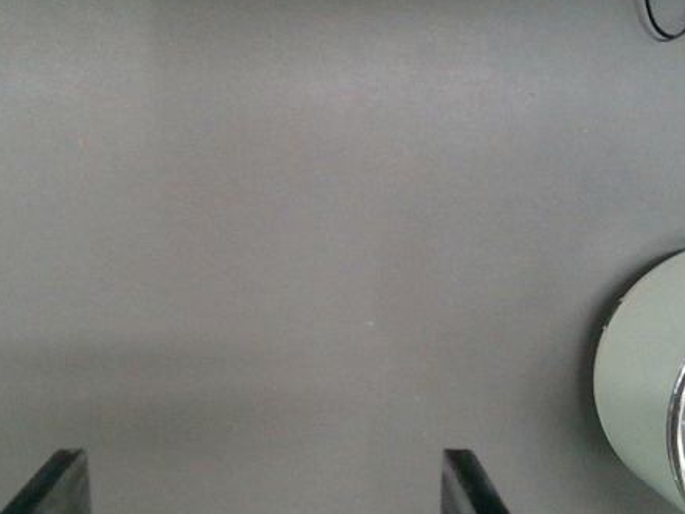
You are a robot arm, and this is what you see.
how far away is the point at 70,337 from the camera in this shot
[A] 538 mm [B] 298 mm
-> A
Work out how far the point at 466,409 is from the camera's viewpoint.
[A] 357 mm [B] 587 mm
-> B
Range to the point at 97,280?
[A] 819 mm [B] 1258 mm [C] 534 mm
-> C
